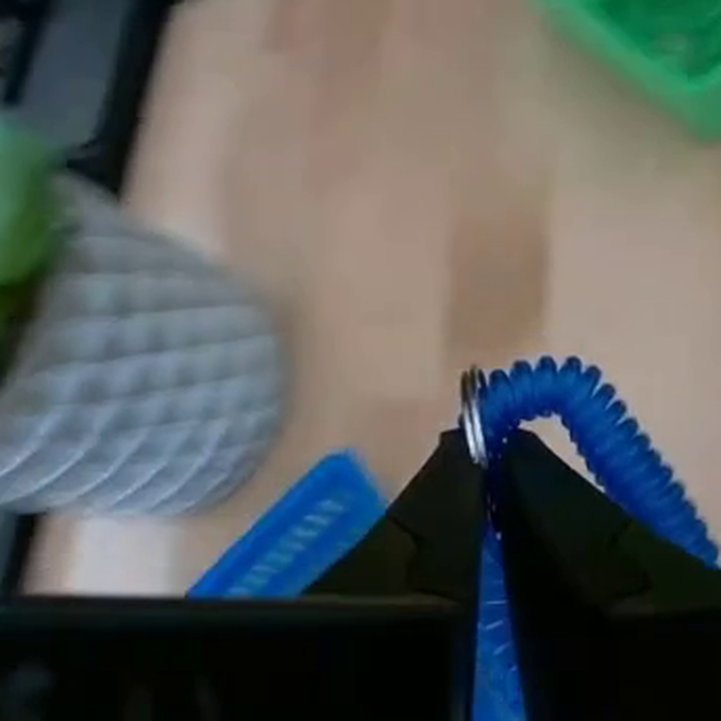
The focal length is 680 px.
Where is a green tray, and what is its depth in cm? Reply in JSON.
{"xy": [709, 32], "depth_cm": 28.1}
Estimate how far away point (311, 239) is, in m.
0.358
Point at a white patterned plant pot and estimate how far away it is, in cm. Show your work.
Pixel: (128, 424)
Endpoints: (37, 510), (202, 258)
Span in pixels = √((202 − 37)² + (510 − 258)²) = 301 px
Physical span ≈ 12.2 cm
Distance from the camera = focal length × physical span / span in pixels = 680 × 12.2 / 301 = 27.6 cm
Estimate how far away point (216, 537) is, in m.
0.318
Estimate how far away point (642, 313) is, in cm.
26.3
